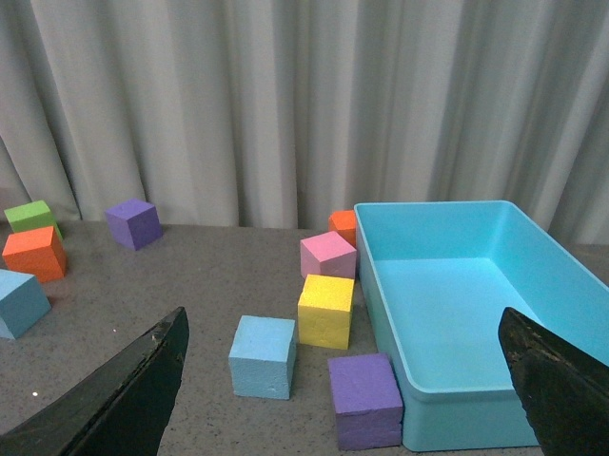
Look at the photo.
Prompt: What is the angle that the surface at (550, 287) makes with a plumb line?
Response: approx. 1 degree

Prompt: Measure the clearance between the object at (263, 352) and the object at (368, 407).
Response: approx. 1.5 in

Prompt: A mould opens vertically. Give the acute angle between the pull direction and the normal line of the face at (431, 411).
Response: approx. 85 degrees

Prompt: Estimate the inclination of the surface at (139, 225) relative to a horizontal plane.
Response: approx. 89 degrees

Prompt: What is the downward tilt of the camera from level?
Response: approx. 30 degrees

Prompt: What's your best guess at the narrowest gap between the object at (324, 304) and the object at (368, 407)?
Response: approx. 2.4 in

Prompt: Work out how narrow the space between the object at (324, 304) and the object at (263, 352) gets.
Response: approx. 0.8 in

